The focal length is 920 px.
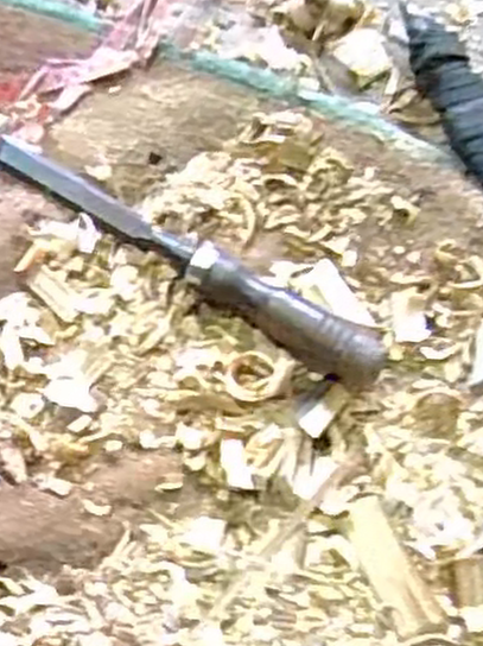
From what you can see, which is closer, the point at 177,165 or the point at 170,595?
the point at 170,595

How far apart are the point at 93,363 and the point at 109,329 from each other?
21 mm

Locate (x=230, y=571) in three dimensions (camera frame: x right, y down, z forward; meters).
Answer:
(-0.005, 0.120, 0.441)

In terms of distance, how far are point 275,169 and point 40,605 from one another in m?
0.259

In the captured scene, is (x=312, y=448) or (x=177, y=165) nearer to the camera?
(x=312, y=448)

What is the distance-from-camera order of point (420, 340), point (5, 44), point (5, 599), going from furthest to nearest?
point (5, 44) → point (420, 340) → point (5, 599)

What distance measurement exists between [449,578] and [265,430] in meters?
0.112

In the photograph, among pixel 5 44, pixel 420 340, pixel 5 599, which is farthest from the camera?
pixel 5 44

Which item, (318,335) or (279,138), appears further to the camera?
(279,138)

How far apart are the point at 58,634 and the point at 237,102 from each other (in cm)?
29.7

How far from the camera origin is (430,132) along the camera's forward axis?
1.744 ft

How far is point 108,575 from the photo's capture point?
0.439 meters

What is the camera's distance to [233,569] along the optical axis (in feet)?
1.448

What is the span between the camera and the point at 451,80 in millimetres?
506

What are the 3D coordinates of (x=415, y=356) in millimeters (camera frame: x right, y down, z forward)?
(88, 18, 477)

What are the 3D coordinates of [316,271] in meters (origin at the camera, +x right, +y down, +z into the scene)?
(0.039, -0.027, 0.493)

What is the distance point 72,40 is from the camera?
53.1 cm

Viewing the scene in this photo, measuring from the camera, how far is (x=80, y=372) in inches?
18.46

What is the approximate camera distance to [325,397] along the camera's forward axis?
1.533 ft

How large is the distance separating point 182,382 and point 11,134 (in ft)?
0.560

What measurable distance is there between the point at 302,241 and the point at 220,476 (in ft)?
0.442

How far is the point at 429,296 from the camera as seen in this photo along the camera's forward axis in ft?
1.587

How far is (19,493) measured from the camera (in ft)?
1.479
